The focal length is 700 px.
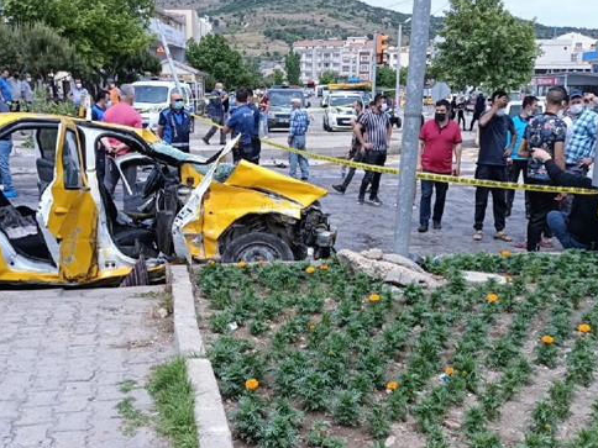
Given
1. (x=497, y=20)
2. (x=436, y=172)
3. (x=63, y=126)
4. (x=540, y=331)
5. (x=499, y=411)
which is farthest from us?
(x=497, y=20)

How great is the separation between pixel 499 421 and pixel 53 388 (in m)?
2.41

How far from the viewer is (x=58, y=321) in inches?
203

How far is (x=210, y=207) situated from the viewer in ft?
20.7

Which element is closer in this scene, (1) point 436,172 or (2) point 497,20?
(1) point 436,172

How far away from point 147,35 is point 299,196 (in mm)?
38108

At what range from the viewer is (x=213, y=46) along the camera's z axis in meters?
77.7

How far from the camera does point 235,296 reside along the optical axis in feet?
17.4

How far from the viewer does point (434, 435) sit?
3.17 meters

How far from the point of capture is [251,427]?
3.24 metres

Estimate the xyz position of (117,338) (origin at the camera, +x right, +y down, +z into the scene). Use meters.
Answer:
(-1.23, 0.78, 4.78)

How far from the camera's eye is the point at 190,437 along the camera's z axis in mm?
3170

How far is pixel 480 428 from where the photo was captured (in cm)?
327

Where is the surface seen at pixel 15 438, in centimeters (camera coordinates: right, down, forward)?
(-133, 101, 331)

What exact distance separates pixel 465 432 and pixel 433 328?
125 centimetres

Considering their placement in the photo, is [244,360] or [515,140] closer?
[244,360]

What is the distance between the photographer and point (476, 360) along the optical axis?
406 centimetres

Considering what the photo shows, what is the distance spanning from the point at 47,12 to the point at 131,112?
2566 cm

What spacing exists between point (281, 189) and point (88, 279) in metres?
1.92

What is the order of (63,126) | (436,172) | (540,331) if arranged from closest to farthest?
(540,331)
(63,126)
(436,172)

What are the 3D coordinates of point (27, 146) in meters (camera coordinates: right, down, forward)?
(-7.27, -2.09, 18.84)

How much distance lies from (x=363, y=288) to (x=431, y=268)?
1.00 meters

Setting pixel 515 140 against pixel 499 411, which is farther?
pixel 515 140
